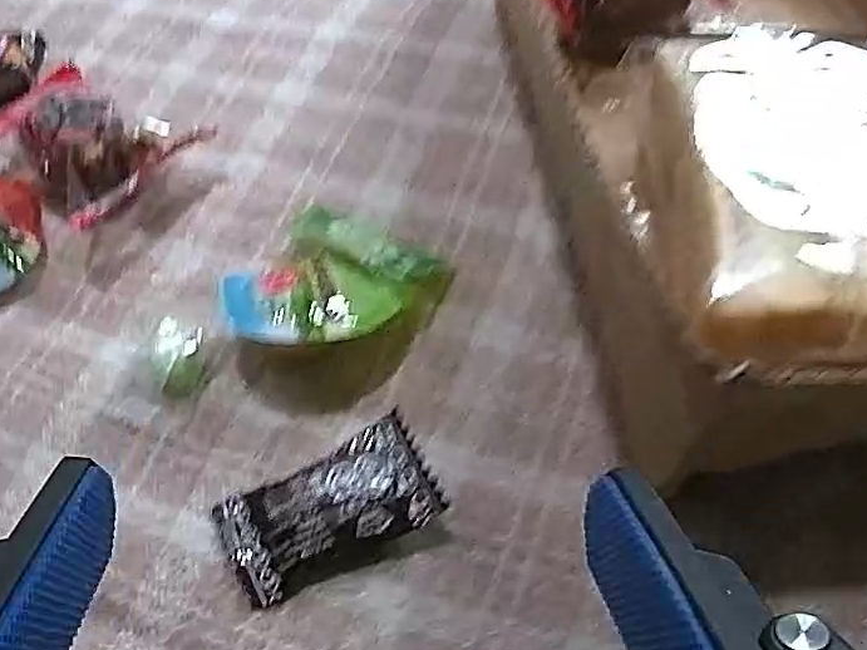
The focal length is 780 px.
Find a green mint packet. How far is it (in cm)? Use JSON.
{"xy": [321, 230], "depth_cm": 22.0}
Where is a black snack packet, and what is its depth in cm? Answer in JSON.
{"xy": [370, 490], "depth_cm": 16.9}
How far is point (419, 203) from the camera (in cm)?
23.4
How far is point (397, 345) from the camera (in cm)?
20.6
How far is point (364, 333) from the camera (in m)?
0.189
